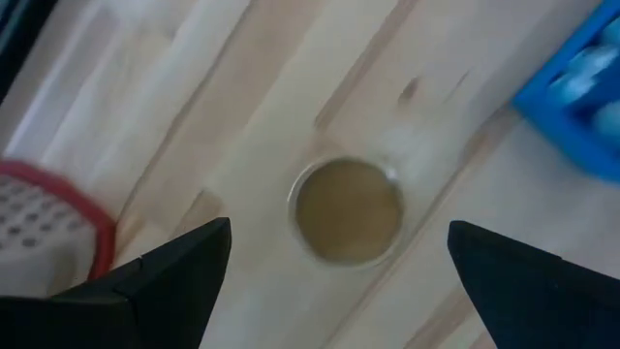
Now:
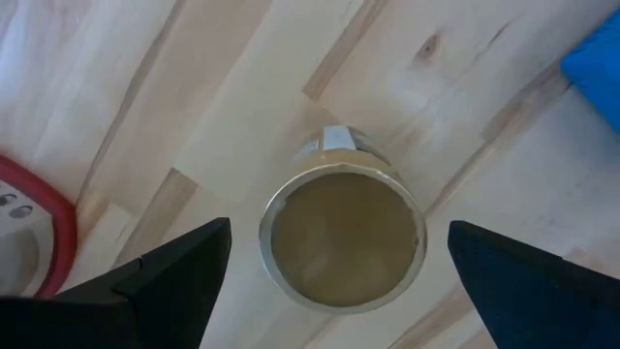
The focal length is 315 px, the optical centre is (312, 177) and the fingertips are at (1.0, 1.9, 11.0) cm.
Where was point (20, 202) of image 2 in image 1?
[68, 221]
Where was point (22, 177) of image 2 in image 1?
[74, 200]
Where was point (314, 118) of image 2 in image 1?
[321, 146]
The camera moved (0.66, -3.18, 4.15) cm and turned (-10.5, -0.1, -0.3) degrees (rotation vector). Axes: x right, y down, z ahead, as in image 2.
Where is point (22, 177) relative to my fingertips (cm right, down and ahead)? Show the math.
Same point in image 1: (74, 200)
Lens distortion: small
Without the rotation = (74, 200) rotated by (10.5, 0.1, 0.3) degrees = (74, 141)
Parallax in x = 74 − 22 = 52 px
Pixels from centre = 74 − 312 = -238 px
Depth = (focal length × move right − pixels from centre × move ahead) ÷ parallax = (315 × 0.66 − (-238) × 4.15) ÷ 52 = (207.9 − (-987.7)) ÷ 52 = 1195.6 ÷ 52 = 23.0 cm
Right of the camera ≈ -21.5 cm
Down from the camera ≈ 0.0 cm
Offset = (right, down, depth) − fingertips = (-21.5, 0.0, 23.0) − (1.0, 1.9, 11.0) = (-22.5, -1.9, 12.0) cm
Would the fingertips close on that exact spot? no
